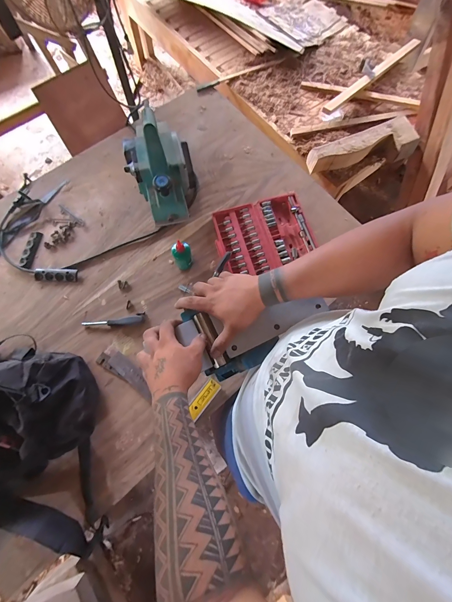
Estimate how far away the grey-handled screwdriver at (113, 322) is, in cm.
62.3
